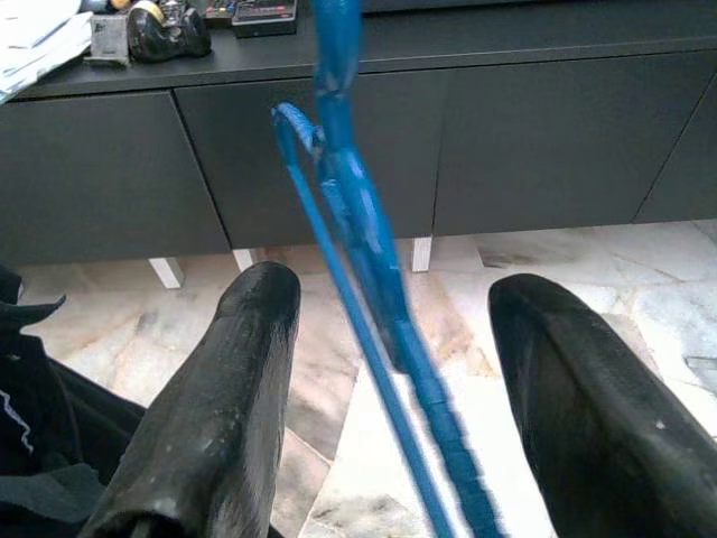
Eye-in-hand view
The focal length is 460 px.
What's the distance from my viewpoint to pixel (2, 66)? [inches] 23.4 in
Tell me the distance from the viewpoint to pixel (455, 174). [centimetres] 77.2 cm
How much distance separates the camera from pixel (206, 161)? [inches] 28.4 in
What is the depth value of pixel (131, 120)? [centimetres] 65.7 cm
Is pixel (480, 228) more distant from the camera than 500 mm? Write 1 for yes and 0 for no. 1
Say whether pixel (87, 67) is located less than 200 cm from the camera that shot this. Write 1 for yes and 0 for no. 1
